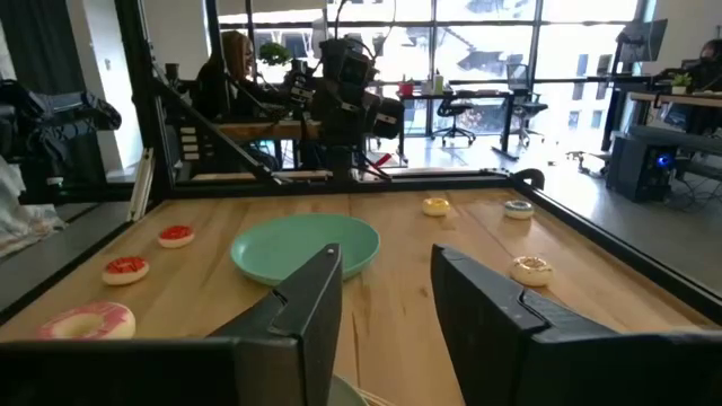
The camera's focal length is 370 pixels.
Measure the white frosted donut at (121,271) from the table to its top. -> about 1.9 centimetres
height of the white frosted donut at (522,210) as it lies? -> about 1.6 centimetres
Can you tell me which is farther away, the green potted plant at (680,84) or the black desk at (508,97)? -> the black desk
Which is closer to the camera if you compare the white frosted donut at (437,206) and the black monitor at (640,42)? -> the white frosted donut
